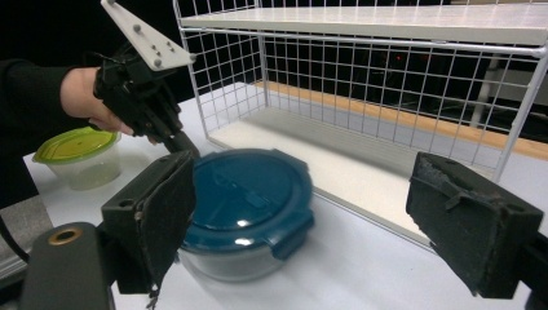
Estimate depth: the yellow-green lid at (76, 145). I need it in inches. Its depth is about 15.4 inches.
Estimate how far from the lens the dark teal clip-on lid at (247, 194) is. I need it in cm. Approximately 26.2 centimetres.
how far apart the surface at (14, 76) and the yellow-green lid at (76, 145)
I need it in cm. That's roughly 12.6 centimetres.
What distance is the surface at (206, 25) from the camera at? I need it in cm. Looks like 35.7 centimetres.
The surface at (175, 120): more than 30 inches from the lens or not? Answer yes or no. No.
